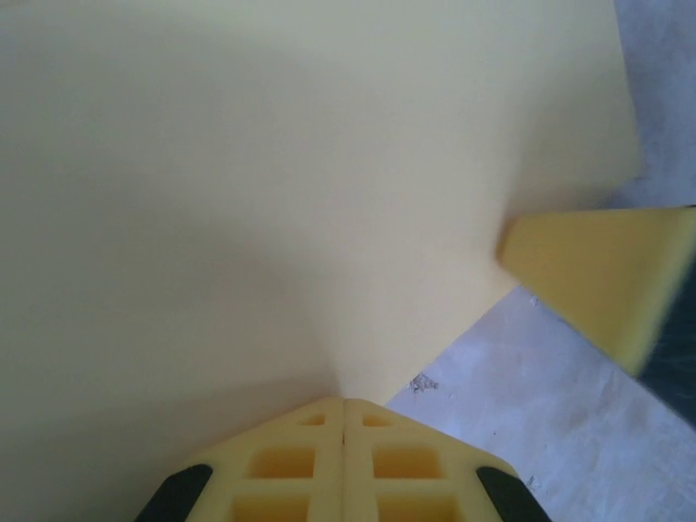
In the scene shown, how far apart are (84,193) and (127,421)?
0.04 m

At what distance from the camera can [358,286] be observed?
0.299ft

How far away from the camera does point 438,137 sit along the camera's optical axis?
99mm

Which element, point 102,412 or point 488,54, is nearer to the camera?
point 102,412

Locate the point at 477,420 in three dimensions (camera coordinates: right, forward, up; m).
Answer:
(0.040, 0.126, -0.046)

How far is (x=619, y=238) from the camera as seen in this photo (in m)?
0.08

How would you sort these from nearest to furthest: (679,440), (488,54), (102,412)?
(102,412) → (488,54) → (679,440)

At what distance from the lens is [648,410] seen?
0.675ft

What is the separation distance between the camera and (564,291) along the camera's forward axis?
3.55 inches

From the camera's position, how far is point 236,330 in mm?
77

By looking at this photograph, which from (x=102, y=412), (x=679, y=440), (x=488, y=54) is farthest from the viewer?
(x=679, y=440)

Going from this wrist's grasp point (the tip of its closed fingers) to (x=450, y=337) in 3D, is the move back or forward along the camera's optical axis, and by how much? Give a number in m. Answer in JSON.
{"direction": "forward", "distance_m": 0.019}

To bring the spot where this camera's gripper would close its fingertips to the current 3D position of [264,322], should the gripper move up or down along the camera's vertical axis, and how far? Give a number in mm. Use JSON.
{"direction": "up", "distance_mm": 23}

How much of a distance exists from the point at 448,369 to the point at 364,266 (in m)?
0.04

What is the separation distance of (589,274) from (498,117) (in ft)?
0.15

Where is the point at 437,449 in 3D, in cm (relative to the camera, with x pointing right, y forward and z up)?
(1.6, 6.9, -3.0)

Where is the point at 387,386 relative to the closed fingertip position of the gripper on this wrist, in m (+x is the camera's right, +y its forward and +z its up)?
(0.010, 0.008, 0.005)

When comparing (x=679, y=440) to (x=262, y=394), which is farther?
(x=679, y=440)

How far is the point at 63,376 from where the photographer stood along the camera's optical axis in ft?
0.21

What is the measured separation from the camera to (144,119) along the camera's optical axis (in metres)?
0.06

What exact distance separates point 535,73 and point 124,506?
136 millimetres

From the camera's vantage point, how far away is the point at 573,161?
0.13 metres

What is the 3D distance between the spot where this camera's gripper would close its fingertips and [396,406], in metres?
0.02

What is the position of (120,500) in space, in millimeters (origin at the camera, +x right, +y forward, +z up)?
(-37, 71, -40)

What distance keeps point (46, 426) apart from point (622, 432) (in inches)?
8.69

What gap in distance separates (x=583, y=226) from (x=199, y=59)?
0.264 ft

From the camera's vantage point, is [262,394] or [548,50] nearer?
[262,394]
